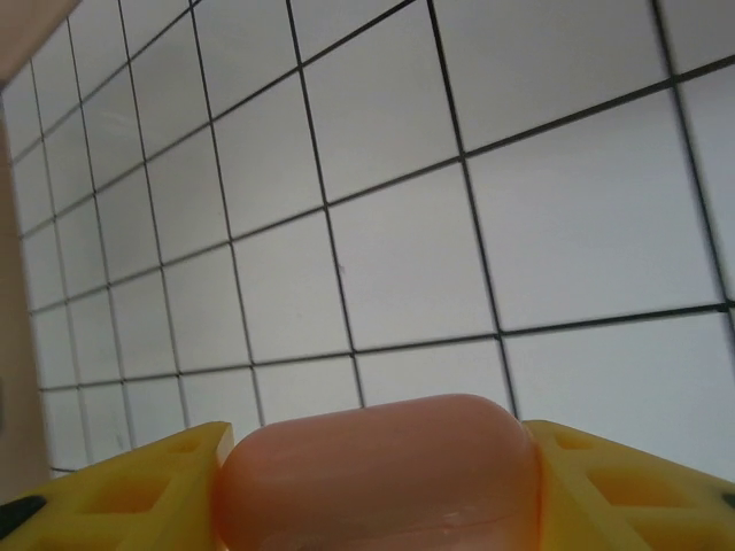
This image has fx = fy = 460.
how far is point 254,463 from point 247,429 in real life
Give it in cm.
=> 31.0
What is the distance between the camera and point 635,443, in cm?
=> 21.2
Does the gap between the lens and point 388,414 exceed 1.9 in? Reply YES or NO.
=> YES.
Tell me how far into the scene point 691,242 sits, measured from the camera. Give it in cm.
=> 19.6
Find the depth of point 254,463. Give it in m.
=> 0.076
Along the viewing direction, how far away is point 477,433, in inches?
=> 3.0
